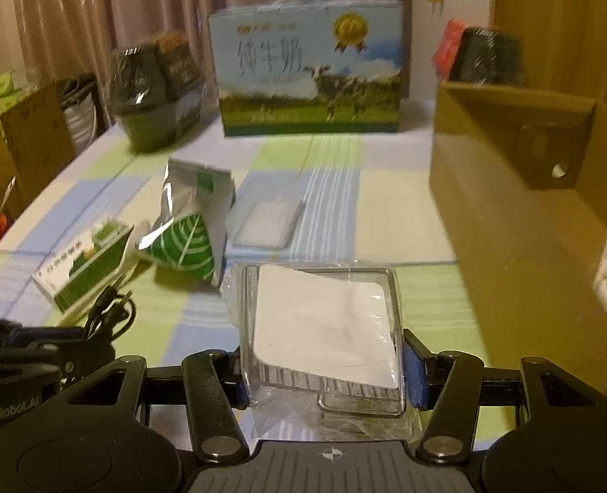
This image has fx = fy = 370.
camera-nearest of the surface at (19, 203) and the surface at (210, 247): surface at (210, 247)
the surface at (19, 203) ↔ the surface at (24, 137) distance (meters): 0.214
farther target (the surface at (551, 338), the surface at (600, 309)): surface at (551, 338)
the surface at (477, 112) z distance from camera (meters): 0.355
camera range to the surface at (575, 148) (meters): 0.364
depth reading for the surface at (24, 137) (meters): 0.956
